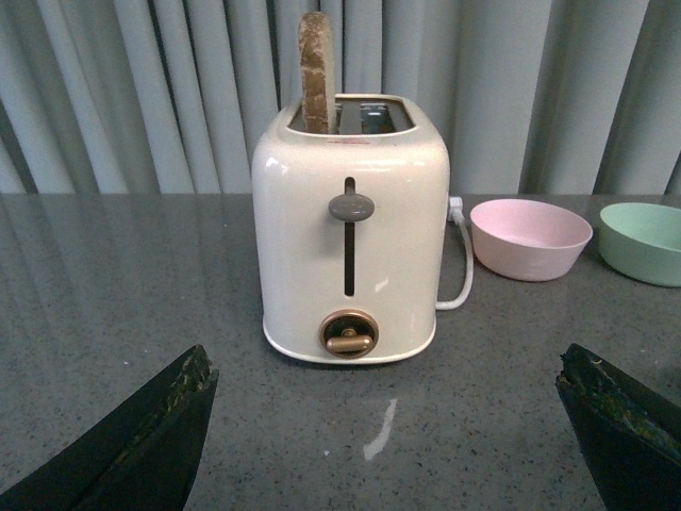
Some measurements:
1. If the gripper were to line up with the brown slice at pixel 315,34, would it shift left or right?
Looks like left.
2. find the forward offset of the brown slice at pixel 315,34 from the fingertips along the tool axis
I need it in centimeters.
Approximately 23.9 centimeters.
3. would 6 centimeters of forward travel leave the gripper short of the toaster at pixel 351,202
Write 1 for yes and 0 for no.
1
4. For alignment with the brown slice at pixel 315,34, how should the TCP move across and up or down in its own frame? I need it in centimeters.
It's 2.5 centimeters to the left and 6.0 centimeters up.
